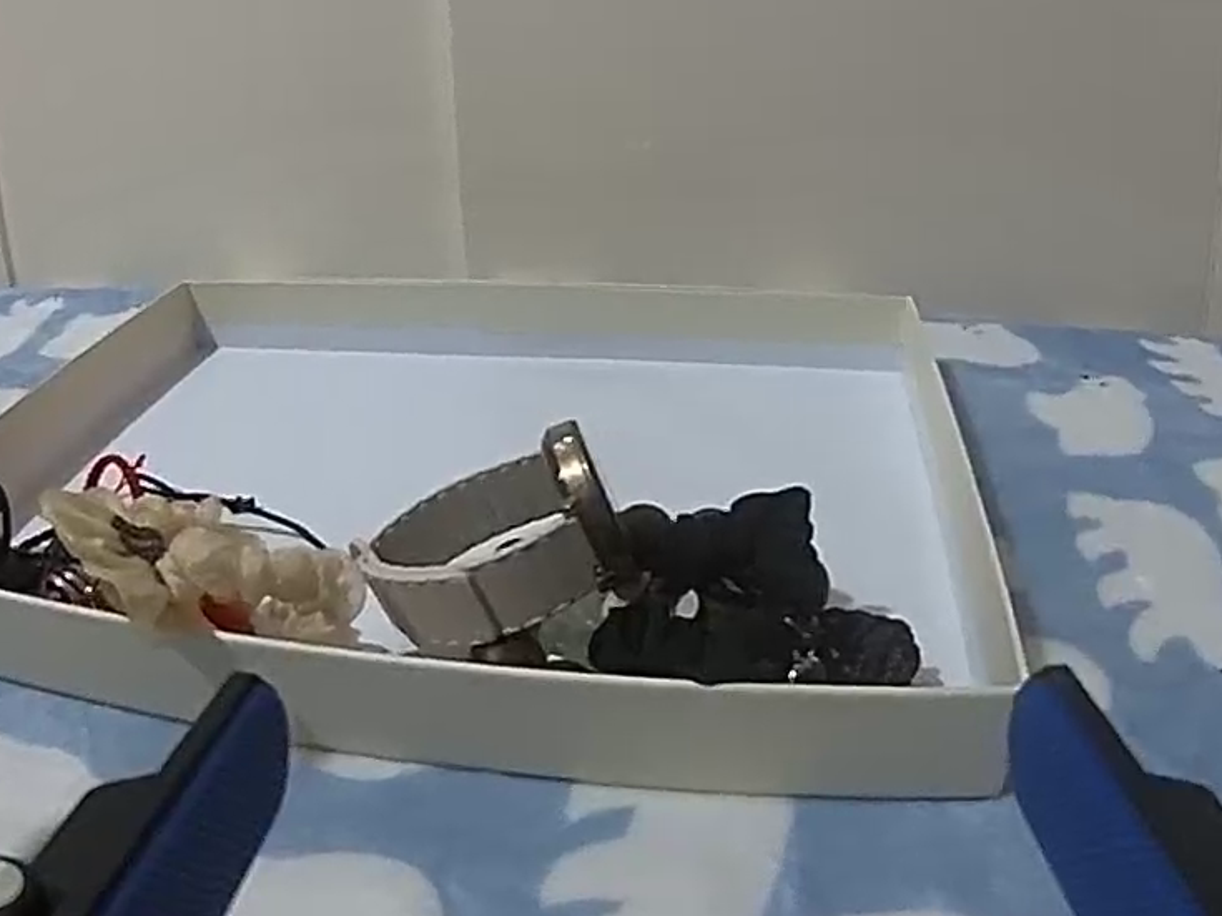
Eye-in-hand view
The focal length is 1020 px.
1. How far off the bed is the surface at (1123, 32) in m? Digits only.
0.142
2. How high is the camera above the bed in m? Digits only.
0.173
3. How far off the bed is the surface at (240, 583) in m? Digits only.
0.042
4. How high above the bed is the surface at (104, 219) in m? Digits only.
0.038
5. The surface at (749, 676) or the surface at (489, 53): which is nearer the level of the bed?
surface at (749, 676)
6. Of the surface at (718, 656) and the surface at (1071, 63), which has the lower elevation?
surface at (718, 656)
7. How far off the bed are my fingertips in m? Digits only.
0.085
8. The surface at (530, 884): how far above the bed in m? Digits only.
0.000
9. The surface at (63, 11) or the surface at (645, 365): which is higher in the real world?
surface at (63, 11)
